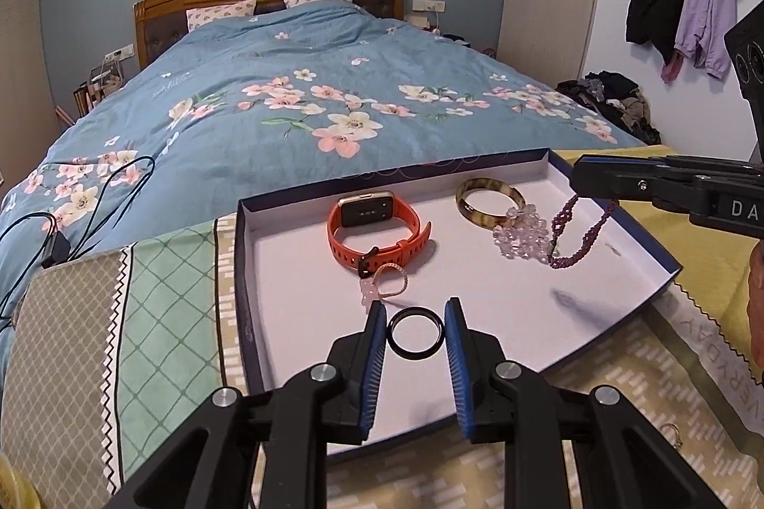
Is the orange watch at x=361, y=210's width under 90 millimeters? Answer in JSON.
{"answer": true}
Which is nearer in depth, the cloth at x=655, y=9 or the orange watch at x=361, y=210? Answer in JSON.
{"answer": "orange watch"}
